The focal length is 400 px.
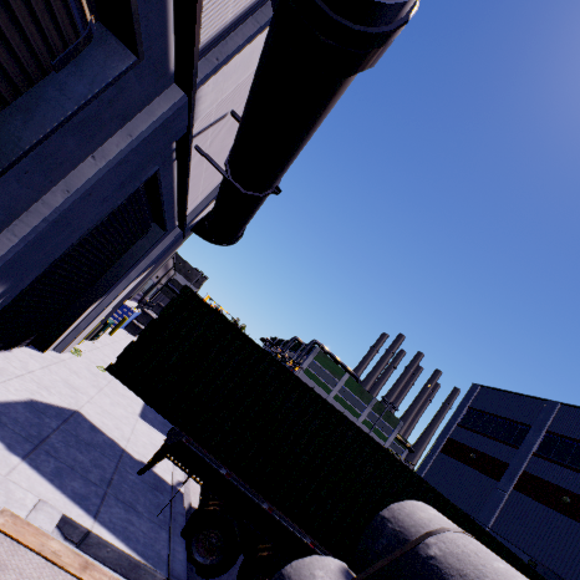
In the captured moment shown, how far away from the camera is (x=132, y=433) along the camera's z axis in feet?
32.5

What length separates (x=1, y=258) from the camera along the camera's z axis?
14.7 feet

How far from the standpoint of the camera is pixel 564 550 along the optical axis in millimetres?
19925

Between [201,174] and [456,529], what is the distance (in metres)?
9.16

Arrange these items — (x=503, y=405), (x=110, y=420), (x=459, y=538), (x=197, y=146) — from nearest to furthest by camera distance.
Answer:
(x=459, y=538)
(x=197, y=146)
(x=110, y=420)
(x=503, y=405)

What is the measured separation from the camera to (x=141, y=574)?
5.44 m

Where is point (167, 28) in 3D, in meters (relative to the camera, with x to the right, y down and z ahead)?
(-1.14, -2.49, 4.05)

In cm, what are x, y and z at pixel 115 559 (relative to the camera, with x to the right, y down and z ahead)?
(-229, 360, 538)

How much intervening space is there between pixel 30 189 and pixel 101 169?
2.52ft

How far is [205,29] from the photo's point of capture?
15.3 ft

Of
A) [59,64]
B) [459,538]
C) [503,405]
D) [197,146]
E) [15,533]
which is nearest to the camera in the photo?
[15,533]

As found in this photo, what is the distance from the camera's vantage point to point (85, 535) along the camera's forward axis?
5319mm

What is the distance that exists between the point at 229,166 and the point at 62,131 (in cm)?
396

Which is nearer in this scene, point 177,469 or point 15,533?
point 15,533

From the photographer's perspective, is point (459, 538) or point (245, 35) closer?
point (459, 538)

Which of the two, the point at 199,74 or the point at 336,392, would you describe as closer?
the point at 199,74

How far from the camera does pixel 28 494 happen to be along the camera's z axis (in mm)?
5151

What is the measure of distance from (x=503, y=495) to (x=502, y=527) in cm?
196

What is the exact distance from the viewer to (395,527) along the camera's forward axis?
9.20 ft

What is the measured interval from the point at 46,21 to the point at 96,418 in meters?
7.99

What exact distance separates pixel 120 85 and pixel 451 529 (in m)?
4.84

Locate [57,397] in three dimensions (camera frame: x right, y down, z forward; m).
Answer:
(-4.77, 2.28, 8.69)

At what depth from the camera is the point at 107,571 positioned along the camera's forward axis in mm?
2461
